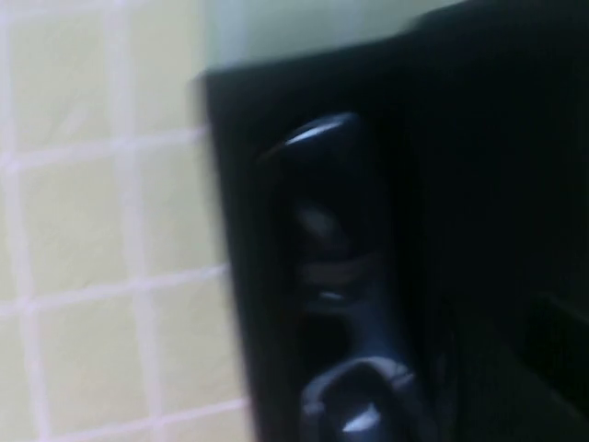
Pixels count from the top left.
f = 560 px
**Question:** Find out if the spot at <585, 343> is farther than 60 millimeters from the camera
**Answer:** Yep

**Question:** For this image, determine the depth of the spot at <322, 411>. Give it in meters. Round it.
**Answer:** It's about 0.21 meters away.

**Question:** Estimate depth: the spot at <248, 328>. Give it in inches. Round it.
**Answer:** Estimated at 8 inches.

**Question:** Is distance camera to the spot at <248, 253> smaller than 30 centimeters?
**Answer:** Yep

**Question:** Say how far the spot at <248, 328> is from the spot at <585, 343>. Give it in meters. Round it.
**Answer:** About 0.13 meters.

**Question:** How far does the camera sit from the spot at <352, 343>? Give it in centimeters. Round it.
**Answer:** Approximately 21 centimeters.

